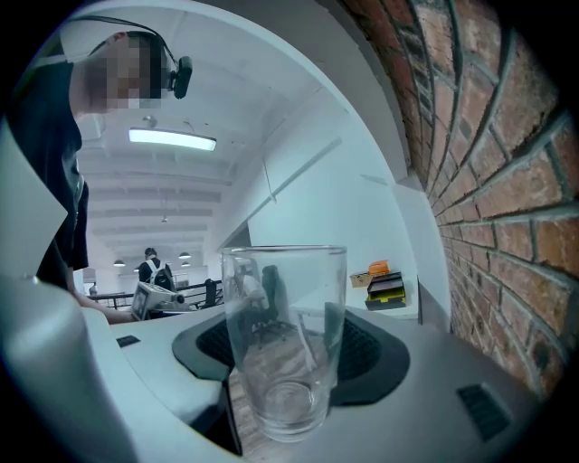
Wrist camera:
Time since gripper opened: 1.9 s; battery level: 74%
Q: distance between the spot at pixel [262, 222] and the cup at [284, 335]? 2.25 m.
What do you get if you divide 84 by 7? Dividing 84 by 7 gives 12.
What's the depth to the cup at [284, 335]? 0.07 m.
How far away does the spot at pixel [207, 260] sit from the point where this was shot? 5.08 m.
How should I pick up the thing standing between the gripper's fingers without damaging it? Gently, with a light grip
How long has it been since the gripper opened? 1.9 s
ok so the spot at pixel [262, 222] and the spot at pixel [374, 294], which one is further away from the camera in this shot The spot at pixel [262, 222].
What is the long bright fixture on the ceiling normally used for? It is normally used for lighting up the room.
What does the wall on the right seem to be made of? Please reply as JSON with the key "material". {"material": "brick"}
